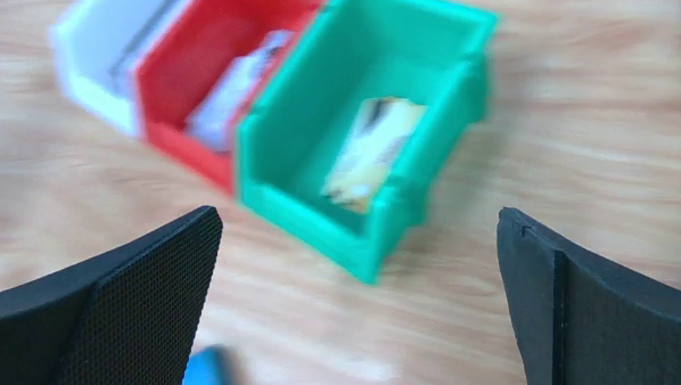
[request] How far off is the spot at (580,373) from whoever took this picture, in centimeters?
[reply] 8.9 centimeters
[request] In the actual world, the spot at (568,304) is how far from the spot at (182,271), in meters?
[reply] 0.089 meters
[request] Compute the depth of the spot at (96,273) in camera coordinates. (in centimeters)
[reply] 9.7 centimeters
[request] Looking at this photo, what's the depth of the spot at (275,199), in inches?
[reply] 13.1 inches
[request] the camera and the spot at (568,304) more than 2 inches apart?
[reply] yes
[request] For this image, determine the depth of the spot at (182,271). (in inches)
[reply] 5.0 inches
